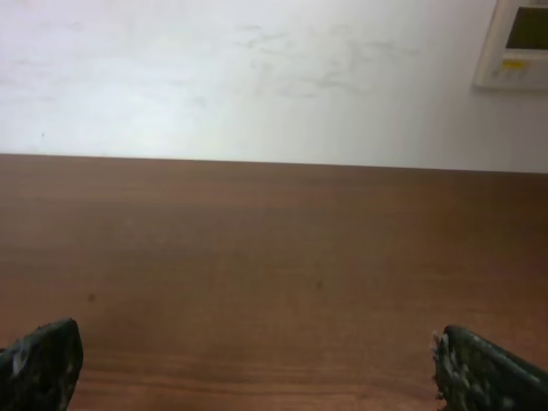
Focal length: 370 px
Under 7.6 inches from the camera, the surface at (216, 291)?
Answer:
no
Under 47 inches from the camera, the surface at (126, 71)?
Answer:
yes
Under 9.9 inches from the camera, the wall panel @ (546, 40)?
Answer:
no
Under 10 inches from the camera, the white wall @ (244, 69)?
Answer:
no
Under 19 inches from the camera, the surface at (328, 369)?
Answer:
yes
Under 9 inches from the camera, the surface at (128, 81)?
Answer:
no
